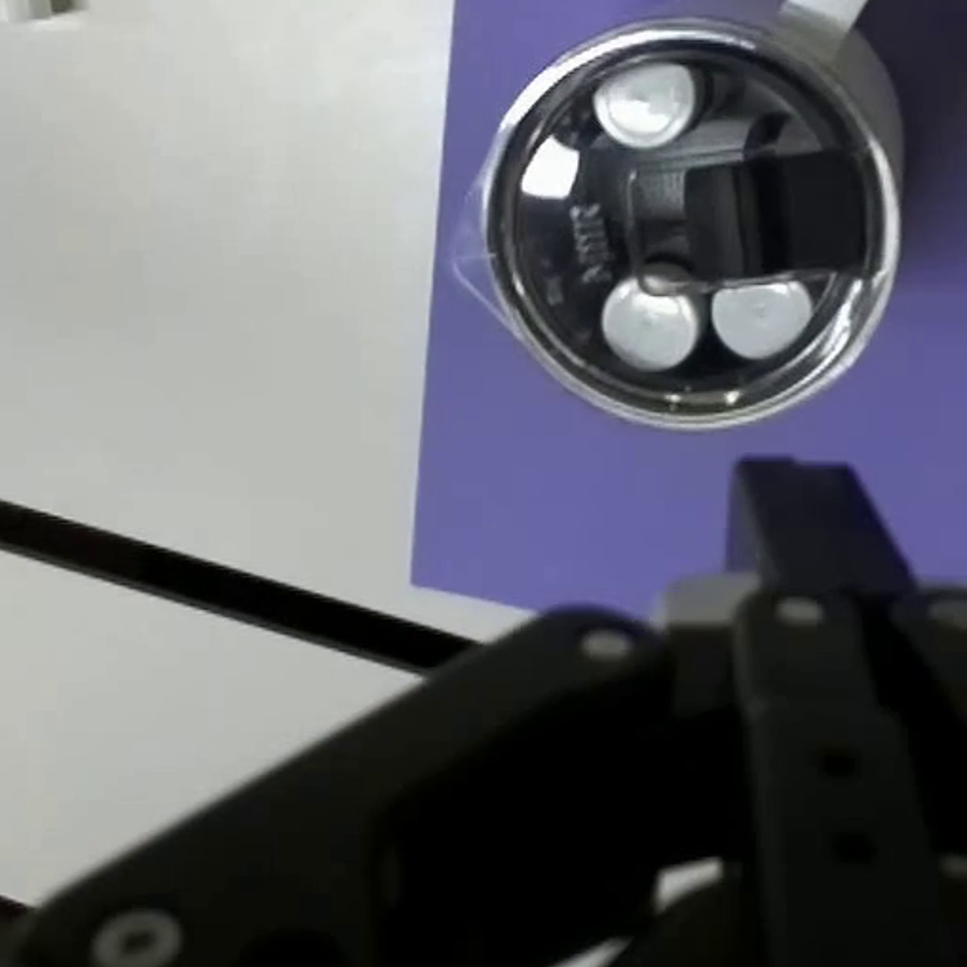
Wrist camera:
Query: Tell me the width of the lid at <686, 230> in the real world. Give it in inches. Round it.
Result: 3
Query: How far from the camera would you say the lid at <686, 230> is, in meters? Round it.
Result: 0.29
